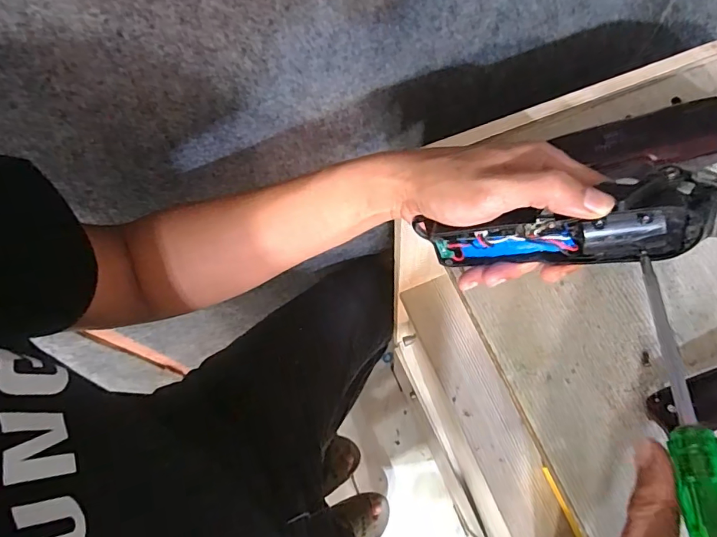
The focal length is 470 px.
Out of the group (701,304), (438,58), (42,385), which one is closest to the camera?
(42,385)

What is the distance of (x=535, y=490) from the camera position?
0.512 meters

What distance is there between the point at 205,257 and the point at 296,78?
184mm

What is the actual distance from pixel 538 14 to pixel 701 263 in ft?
1.013

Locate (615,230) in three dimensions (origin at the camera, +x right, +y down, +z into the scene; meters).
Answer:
(0.147, -0.022, 0.259)

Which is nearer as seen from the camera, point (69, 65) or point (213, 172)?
point (69, 65)

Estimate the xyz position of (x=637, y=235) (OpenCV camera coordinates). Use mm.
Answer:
(158, -19, 256)

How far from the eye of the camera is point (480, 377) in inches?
22.03

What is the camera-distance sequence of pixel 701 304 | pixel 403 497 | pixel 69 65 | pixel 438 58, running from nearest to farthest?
pixel 701 304 < pixel 69 65 < pixel 438 58 < pixel 403 497

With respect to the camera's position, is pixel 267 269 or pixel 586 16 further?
pixel 586 16

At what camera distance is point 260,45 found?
15.38 inches

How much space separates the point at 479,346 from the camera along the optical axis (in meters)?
0.573

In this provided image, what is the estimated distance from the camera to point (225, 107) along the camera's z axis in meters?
0.432

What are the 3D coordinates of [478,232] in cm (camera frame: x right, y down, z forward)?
(7.5, -2.2, 28.7)

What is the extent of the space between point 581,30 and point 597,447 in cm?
46.9

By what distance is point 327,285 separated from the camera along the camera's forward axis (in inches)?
30.56

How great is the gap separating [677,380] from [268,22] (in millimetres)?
390

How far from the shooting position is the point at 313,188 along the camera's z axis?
336 mm

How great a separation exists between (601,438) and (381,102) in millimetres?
376

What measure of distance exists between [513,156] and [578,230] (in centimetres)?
5.8

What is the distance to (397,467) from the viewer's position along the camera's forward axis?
3.593 feet

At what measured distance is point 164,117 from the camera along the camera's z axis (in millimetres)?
414

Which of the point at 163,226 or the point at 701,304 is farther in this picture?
the point at 163,226
